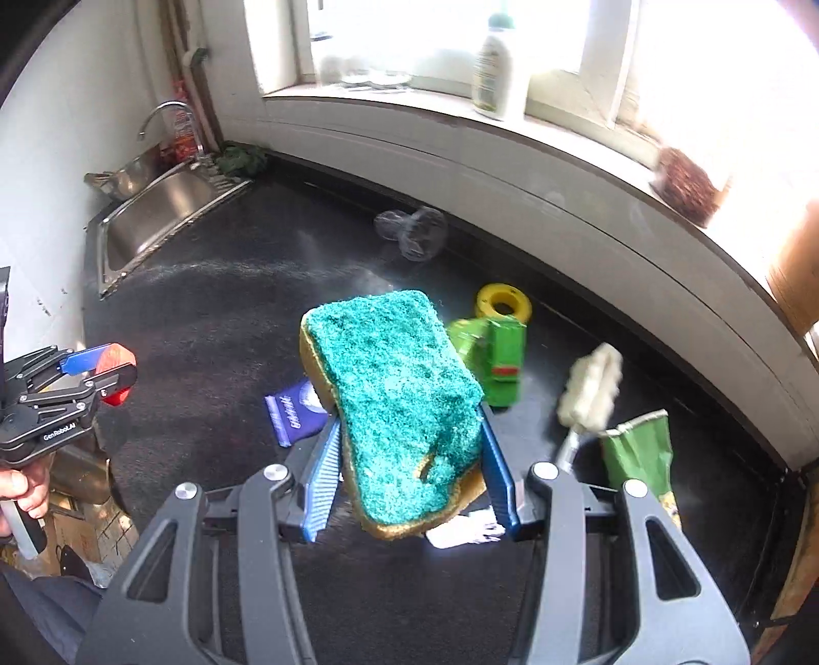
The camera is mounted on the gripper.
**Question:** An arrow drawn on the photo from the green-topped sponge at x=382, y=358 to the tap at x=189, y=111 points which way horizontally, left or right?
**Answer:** Left

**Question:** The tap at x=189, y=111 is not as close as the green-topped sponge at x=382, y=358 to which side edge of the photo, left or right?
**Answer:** Right

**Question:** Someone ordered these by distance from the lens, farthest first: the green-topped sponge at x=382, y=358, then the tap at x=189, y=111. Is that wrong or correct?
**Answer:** Wrong

